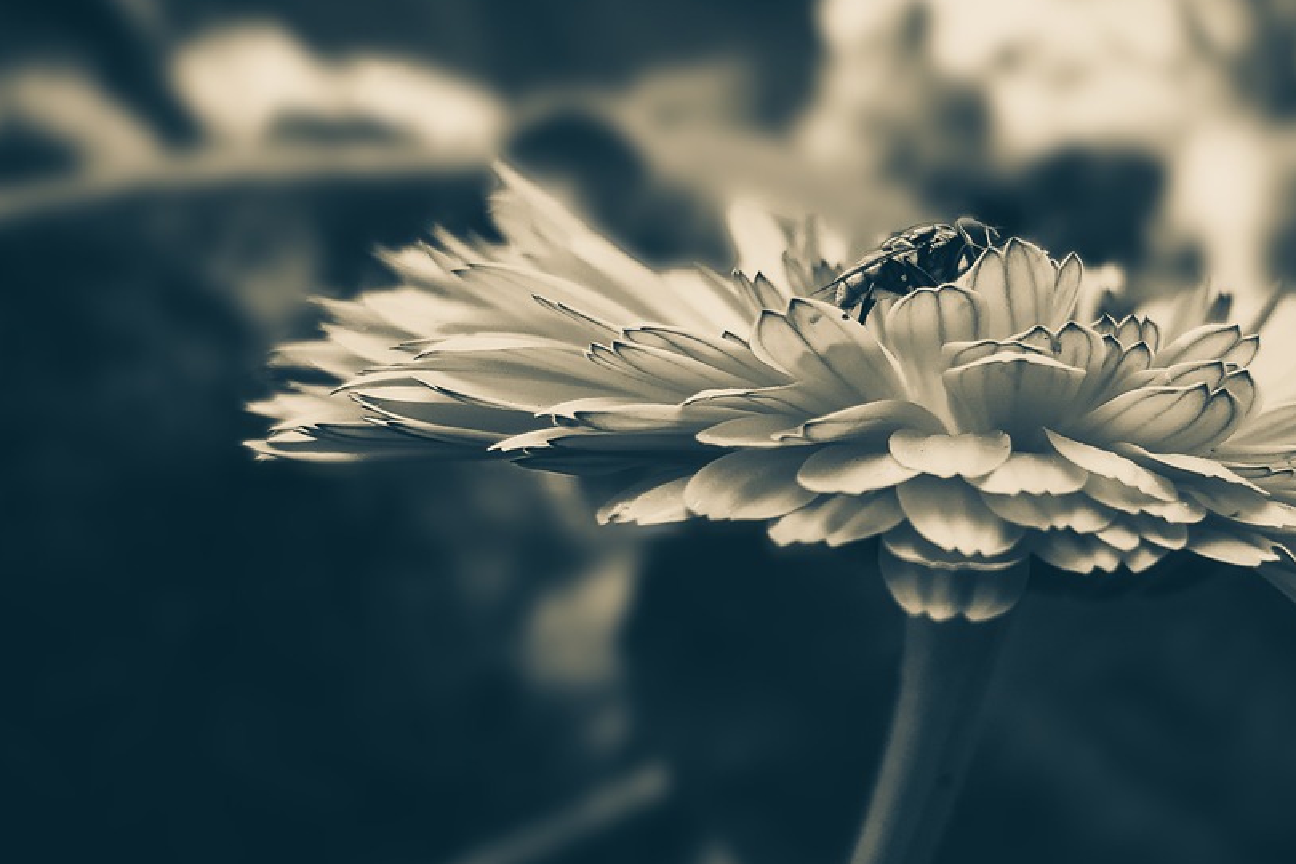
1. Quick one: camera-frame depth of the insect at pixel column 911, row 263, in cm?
11.3
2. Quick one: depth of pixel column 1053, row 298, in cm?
10.1
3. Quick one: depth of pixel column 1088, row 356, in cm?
9.3
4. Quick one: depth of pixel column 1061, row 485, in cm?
8.8
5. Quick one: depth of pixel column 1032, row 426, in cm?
9.5
